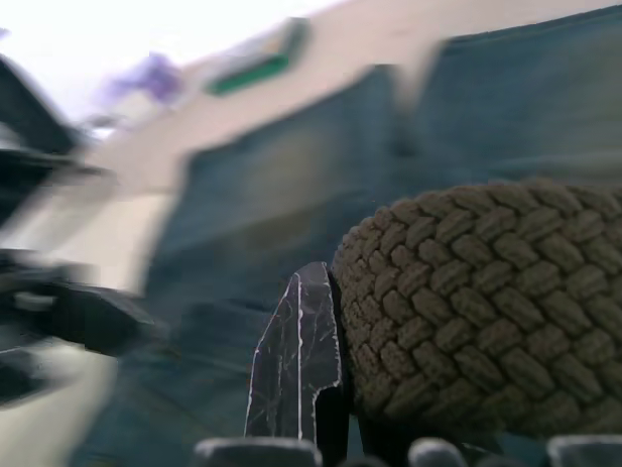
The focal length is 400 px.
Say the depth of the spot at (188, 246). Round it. Estimated at 34 cm.
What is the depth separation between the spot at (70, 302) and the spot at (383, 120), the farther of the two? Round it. About 13 cm further away.
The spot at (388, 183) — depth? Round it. 26 cm, roughly.
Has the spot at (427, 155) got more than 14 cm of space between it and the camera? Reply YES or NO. YES
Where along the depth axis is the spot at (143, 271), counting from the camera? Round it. I'd estimate 35 cm.
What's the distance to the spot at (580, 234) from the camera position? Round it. 6 cm.
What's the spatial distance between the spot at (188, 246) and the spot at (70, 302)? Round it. Approximately 17 cm.
